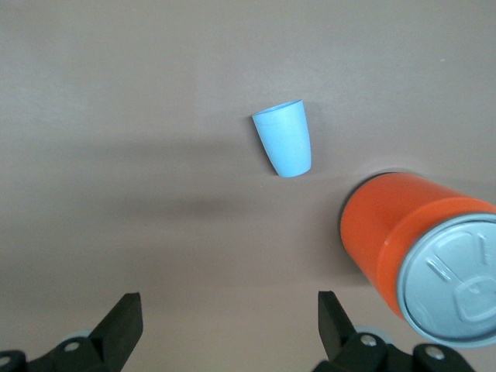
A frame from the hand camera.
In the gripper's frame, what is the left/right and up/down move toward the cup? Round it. Move the gripper 6 cm to the right and 9 cm up.
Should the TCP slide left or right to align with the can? Should be right.
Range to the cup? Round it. About 43 cm.
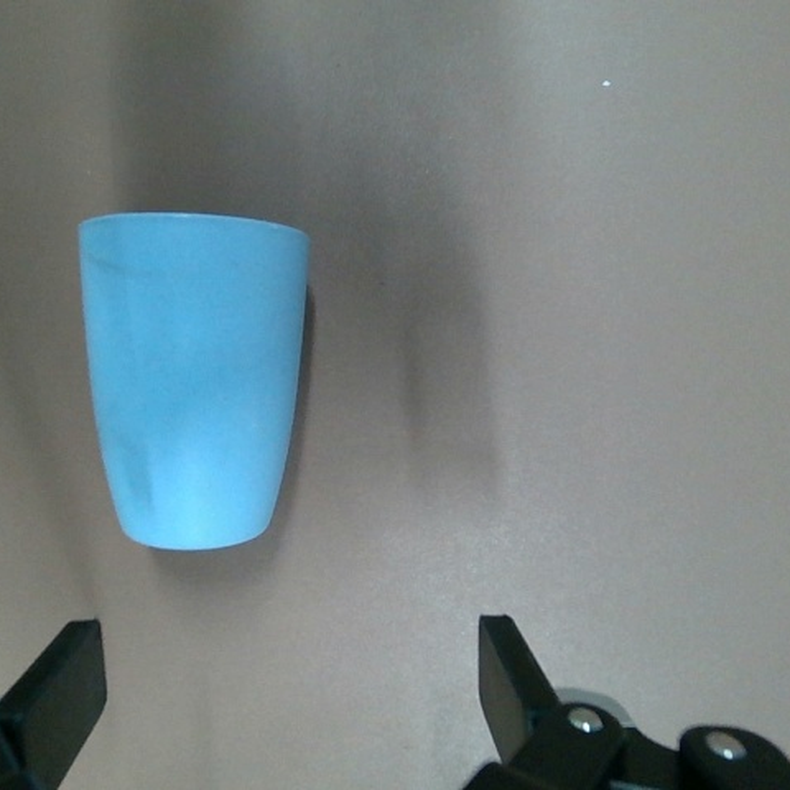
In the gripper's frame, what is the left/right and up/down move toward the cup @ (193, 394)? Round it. Move the gripper 3 cm to the left and 6 cm up.
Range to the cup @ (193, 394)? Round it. About 20 cm.
